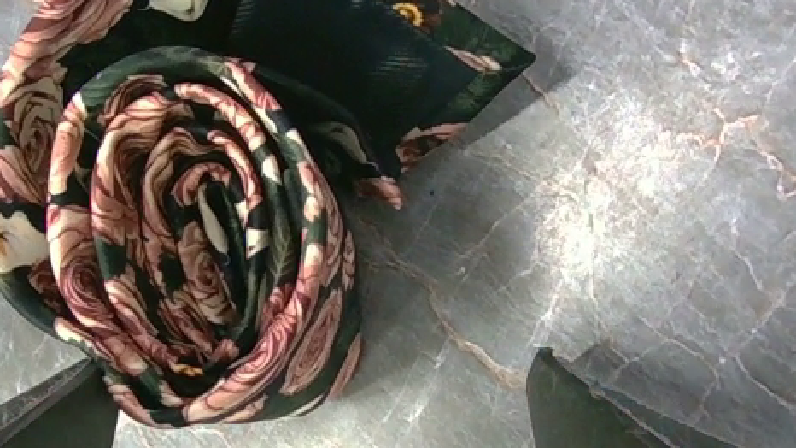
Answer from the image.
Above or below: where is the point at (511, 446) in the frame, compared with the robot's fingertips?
Below.
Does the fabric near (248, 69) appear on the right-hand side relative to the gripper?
No.
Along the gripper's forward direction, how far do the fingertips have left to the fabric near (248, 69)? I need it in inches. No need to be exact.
2
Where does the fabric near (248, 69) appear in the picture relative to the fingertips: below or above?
Above.
